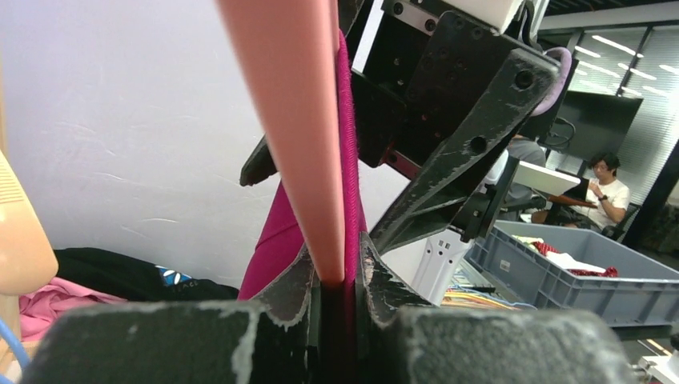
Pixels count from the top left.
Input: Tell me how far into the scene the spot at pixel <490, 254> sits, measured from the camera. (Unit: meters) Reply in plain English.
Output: About 1.227m.
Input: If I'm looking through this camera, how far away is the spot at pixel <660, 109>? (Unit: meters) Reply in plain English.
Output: Estimated at 3.411m.
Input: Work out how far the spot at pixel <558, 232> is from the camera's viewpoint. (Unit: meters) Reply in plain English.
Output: Somewhere near 1.363m.
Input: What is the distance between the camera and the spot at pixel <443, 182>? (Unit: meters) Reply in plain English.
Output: Roughly 0.158m from the viewpoint.
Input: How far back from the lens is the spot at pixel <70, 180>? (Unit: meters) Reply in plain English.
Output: Maybe 0.613m.
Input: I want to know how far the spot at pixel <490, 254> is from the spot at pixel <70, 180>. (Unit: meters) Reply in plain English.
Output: Approximately 1.205m.
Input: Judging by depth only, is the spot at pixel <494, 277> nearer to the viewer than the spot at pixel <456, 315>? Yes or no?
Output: No
